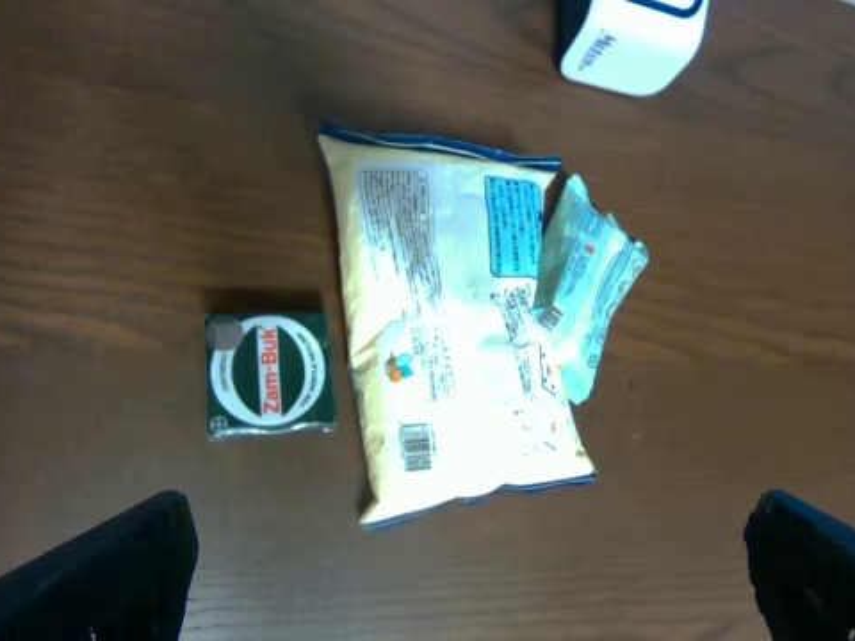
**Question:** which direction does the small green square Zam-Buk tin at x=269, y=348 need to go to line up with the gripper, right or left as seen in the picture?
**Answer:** right

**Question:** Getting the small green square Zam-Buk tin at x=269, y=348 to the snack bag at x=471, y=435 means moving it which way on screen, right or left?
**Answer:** right

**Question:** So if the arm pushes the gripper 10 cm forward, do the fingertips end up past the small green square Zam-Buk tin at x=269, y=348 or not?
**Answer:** no

